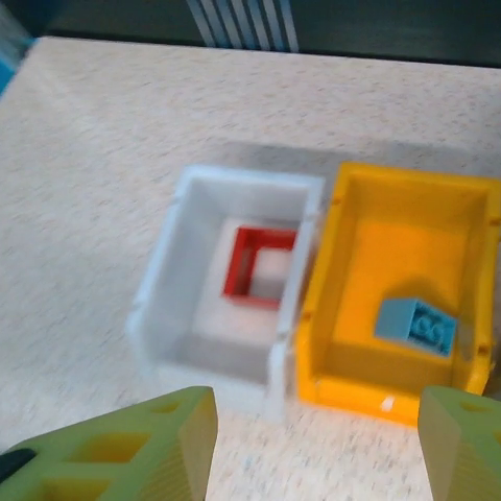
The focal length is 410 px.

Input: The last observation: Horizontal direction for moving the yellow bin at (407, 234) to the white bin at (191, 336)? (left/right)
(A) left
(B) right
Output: (A) left
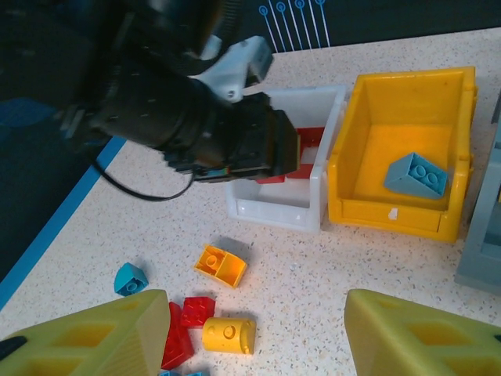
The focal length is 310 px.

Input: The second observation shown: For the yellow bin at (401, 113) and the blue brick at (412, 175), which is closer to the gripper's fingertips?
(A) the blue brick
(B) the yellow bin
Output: (A) the blue brick
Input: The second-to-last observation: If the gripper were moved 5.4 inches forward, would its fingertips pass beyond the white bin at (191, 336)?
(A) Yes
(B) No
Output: (B) No
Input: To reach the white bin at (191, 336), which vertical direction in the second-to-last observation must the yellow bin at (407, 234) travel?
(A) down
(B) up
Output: (A) down
